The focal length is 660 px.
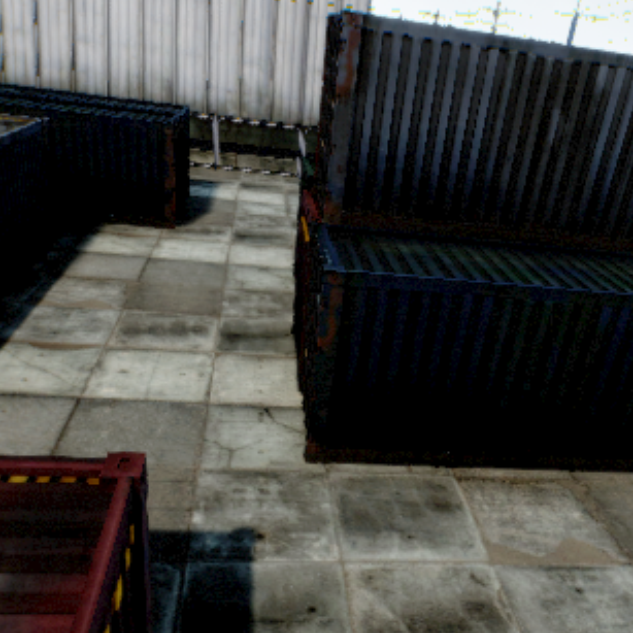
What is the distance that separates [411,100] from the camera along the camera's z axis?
34.9 ft

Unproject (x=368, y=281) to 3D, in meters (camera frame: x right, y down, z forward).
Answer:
(0.71, -0.41, 8.93)

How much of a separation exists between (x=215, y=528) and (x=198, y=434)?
234cm

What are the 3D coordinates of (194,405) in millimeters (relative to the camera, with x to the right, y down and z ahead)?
(-2032, 1563, 11217)

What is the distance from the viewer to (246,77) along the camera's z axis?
32672 mm

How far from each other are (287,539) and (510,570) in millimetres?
2894

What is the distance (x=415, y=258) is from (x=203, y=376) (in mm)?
4548

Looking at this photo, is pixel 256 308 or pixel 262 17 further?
pixel 262 17

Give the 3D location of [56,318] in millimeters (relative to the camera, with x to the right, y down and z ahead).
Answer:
(-5272, 157, 14057)

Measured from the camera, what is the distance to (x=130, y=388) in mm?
11550

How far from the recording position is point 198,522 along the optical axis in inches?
328

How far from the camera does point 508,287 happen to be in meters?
9.10

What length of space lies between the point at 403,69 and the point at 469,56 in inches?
39.7

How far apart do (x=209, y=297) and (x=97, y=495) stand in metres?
12.0

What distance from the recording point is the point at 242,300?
53.1 feet

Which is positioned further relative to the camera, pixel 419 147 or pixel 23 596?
pixel 419 147

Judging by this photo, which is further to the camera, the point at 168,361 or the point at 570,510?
the point at 168,361

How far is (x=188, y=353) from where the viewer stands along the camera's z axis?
13.1 m

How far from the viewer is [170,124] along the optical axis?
2025cm

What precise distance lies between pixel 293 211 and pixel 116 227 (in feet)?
23.2

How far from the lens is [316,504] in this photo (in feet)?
29.2

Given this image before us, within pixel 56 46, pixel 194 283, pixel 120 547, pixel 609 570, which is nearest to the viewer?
pixel 120 547

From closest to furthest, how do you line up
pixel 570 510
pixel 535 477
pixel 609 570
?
pixel 609 570 < pixel 570 510 < pixel 535 477
